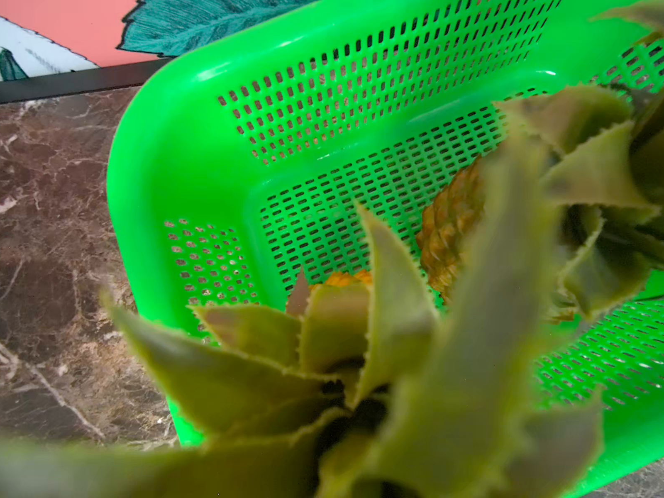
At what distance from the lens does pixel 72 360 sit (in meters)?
0.246

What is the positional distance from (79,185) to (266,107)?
0.200 meters

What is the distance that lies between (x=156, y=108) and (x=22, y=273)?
216 millimetres

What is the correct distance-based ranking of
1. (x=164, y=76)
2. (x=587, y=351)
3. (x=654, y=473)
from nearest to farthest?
(x=164, y=76) → (x=587, y=351) → (x=654, y=473)

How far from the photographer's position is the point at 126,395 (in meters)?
0.240

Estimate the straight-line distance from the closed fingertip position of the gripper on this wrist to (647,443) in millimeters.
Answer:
154

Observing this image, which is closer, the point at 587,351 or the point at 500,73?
the point at 587,351

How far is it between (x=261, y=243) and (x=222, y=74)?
11.8 centimetres

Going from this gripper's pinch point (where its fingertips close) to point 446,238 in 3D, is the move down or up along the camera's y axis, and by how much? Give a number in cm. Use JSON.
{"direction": "up", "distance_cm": 5.8}

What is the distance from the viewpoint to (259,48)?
0.521 ft

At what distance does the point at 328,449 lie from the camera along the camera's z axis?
0.060 meters

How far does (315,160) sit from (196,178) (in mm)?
95

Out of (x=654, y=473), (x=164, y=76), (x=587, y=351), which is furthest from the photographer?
(x=654, y=473)

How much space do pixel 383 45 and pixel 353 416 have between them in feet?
0.631

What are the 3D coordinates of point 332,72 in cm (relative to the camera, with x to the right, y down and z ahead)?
(0.1, -10.6, 18.2)

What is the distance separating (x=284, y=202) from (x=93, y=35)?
0.734 feet

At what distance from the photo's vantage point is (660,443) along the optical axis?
4.83 inches

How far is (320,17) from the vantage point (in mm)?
158

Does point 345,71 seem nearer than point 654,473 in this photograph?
Yes

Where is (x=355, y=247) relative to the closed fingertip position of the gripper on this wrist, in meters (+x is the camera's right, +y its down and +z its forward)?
(0.014, -0.053, 0.143)

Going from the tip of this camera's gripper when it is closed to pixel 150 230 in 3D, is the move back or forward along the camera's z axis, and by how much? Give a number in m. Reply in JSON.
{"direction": "forward", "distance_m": 0.064}

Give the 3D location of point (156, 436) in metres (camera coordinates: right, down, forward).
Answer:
(-0.143, 0.144, 0.235)

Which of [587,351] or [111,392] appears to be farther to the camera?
[111,392]

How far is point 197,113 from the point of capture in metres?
0.167

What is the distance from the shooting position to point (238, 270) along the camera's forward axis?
21.1cm

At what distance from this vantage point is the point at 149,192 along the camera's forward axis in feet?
0.532

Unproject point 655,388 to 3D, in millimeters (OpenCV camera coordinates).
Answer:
(177, 71, 139)
